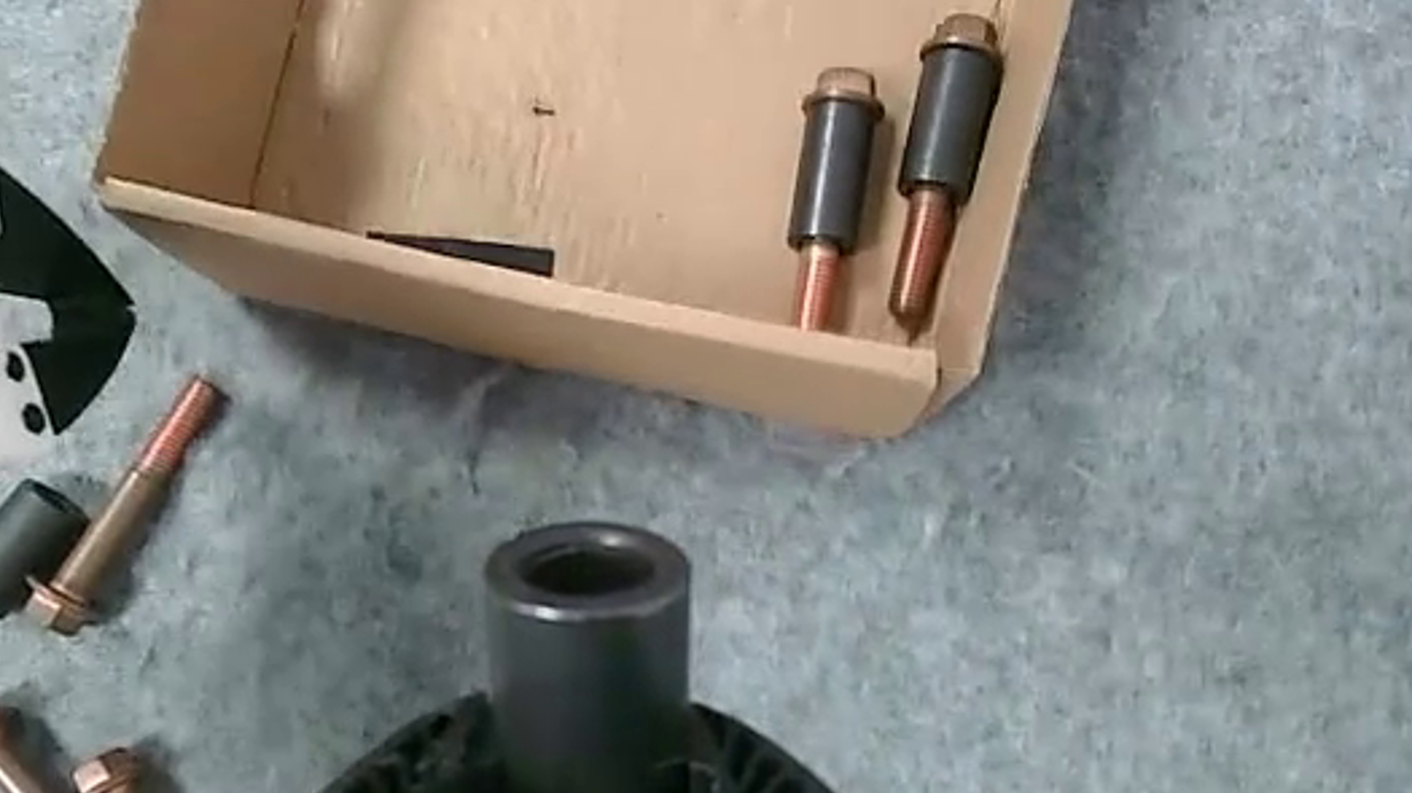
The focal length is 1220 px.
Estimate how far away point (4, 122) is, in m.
0.34
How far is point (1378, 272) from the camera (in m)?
0.31
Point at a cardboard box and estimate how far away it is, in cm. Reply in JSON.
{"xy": [361, 100], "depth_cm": 33.4}
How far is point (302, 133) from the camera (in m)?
0.33
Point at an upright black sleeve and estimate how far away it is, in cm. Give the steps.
Pixel: (587, 649)
Opposite edges: (496, 725), (687, 725)
Size in the image = 687 - 496 = 191 px
Actual size ~ 2.0 cm
Depth = focal length * actual size / size in the image = 1220 * 2.0 / 191 = 12.8 cm
